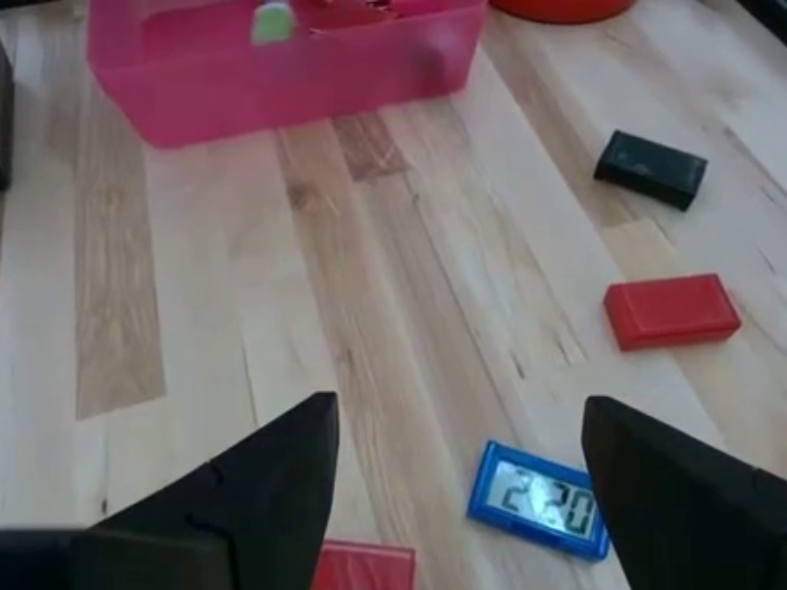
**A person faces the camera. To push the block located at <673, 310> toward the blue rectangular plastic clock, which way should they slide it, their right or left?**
Right

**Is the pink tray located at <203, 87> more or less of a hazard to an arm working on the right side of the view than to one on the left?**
Less

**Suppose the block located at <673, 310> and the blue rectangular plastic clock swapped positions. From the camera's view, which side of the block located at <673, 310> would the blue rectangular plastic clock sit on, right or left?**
Right

